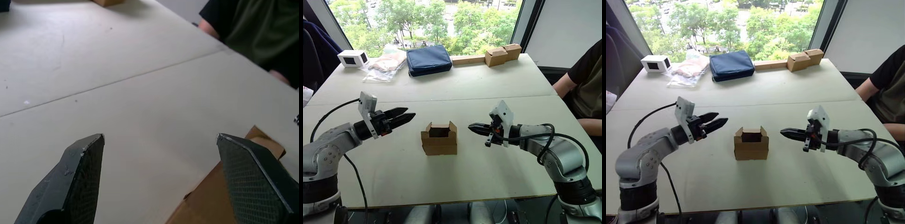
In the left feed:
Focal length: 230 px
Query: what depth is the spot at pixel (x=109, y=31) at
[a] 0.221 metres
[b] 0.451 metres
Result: b
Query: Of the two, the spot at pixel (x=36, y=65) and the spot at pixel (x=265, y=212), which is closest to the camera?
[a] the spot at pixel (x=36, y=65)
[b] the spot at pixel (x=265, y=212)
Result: b
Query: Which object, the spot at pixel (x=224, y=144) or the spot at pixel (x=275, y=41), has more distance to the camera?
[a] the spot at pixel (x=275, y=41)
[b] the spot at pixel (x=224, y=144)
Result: a
